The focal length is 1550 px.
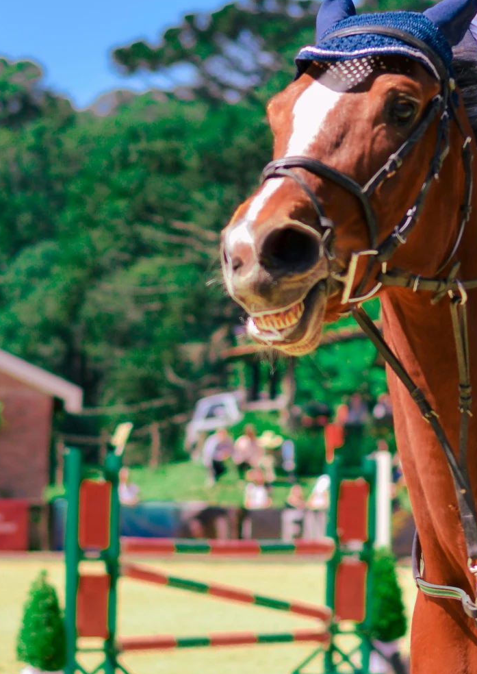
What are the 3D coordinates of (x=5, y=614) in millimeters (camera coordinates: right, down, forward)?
(-2752, 3270, 18191)

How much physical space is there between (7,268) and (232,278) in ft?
244

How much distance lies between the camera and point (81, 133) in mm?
79843

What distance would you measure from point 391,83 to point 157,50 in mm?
62220

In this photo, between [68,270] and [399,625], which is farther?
[68,270]

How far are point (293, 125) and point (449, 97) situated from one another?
0.38 m

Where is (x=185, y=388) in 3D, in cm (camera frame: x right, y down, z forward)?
(-185, 180, 5391)

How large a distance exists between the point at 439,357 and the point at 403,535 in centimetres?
2129

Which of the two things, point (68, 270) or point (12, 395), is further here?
point (68, 270)

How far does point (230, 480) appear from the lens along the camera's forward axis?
33.9m

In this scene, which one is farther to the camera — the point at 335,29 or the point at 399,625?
the point at 399,625

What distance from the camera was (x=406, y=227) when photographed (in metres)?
2.87

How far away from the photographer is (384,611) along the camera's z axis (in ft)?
42.0

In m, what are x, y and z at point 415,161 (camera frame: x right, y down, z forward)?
(0.33, -0.33, 2.90)

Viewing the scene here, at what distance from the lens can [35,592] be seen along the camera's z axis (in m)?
11.6

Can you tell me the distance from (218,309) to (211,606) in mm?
35823

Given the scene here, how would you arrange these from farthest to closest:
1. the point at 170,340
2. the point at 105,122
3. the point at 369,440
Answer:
the point at 105,122
the point at 170,340
the point at 369,440

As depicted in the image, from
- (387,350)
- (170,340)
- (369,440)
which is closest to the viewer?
(387,350)

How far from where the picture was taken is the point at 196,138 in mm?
52526

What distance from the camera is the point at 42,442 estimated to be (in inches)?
1421

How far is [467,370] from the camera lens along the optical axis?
10.4 ft

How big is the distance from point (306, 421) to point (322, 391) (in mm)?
4234

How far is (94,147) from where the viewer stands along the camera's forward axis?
67378 mm
